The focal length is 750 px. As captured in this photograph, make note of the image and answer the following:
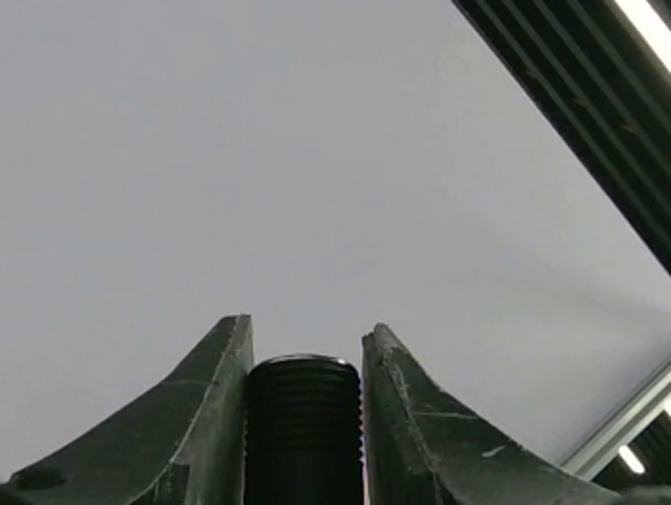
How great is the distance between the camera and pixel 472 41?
91.0 cm

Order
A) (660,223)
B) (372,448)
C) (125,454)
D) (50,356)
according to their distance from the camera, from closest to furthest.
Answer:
(125,454) < (372,448) < (50,356) < (660,223)

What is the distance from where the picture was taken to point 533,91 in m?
2.850

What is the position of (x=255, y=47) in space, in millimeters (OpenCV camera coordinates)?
(-93, -238, 862)

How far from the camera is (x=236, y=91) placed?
85.5 centimetres

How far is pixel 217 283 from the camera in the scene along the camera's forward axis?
0.836 metres

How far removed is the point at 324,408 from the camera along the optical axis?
0.136m

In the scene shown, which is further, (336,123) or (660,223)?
(660,223)

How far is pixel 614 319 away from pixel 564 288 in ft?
0.241

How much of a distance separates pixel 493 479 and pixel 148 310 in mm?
779

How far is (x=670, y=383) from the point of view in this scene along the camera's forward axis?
91.4 centimetres

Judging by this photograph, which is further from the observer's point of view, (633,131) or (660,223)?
(660,223)

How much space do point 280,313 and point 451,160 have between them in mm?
272

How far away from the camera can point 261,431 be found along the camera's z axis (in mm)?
134

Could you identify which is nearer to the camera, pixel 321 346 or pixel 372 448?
pixel 372 448

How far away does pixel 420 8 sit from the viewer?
902 millimetres

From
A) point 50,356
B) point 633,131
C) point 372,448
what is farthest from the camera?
point 633,131

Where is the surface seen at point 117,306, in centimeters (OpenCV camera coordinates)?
(-24.0, 5.9, 81.5)

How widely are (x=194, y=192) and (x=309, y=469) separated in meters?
0.733

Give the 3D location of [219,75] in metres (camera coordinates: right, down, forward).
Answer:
(-0.134, -0.202, 0.852)

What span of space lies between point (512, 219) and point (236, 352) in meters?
0.816

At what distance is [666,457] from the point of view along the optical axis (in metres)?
3.978

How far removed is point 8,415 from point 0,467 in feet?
0.179
